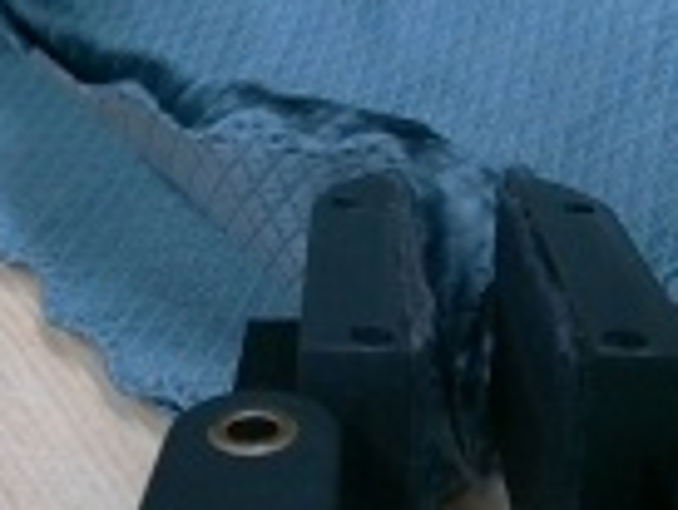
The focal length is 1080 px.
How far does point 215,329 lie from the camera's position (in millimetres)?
116

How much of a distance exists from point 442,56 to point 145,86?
3.8 centimetres

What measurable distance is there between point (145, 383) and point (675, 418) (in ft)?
0.207

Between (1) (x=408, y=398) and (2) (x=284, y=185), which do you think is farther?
(2) (x=284, y=185)

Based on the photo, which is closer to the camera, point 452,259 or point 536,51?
point 452,259

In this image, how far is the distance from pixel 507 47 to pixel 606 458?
74 mm

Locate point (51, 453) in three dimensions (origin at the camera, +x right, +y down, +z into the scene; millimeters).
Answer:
(-33, 23, 125)

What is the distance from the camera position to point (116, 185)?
136mm

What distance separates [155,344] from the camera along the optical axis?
0.116 metres

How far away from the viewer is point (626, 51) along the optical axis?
0.126 metres

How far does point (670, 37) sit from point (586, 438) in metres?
0.068

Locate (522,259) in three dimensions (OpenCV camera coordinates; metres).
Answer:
(0.015, 0.000, 0.086)

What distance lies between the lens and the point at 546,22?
134 millimetres

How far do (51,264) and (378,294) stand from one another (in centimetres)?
6.8

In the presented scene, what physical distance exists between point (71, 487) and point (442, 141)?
5.7 cm

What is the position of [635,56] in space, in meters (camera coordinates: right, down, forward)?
(0.035, -0.023, 0.125)

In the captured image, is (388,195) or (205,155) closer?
(388,195)

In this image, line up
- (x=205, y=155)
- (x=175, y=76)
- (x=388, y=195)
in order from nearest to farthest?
(x=388, y=195), (x=205, y=155), (x=175, y=76)

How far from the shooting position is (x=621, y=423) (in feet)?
0.234

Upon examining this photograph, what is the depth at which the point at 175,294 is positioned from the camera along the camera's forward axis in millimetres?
121

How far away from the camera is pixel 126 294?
122mm

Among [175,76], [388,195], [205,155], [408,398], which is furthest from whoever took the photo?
[175,76]

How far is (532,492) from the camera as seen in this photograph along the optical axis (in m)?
0.081
